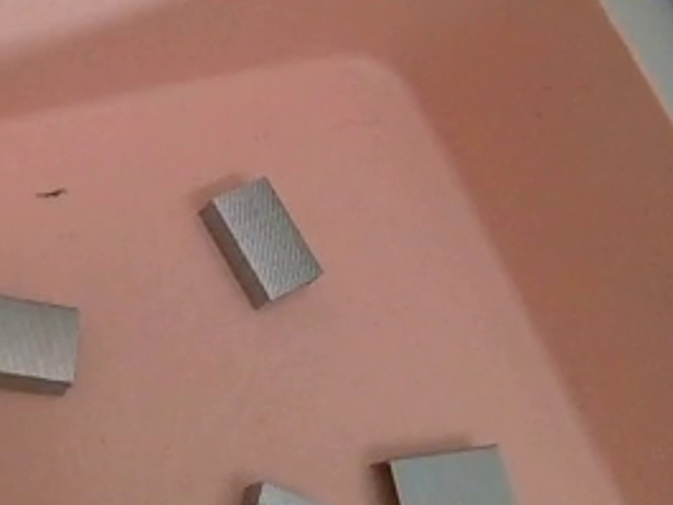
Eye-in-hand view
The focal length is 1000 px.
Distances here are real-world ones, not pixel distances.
The segment joining the point at <519, 67> and the point at <598, 435> has a length of 2.8 inches.
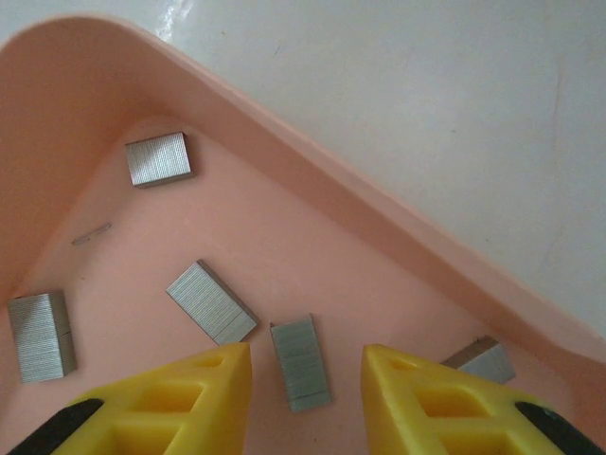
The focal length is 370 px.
The segment joining the point at <399, 339> and the point at <121, 254> has a length of 3.5 inches.
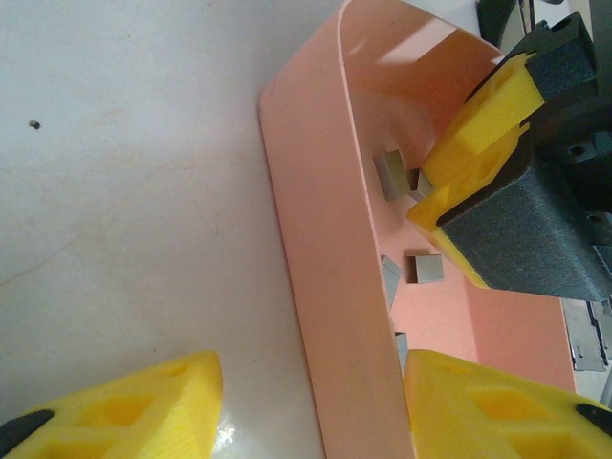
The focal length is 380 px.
The segment joining the point at <281, 96> and the point at <51, 66> has a length of 2.3 inches.
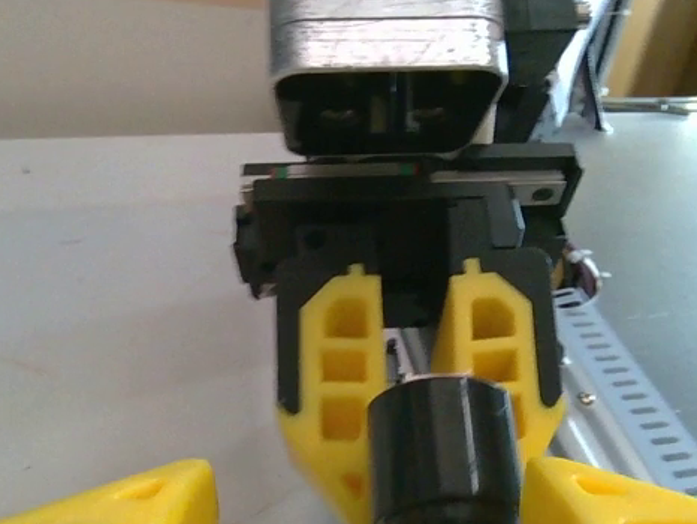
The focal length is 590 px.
The segment joining the point at <373, 252> and the point at <271, 379> has a length of 8.8 inches.
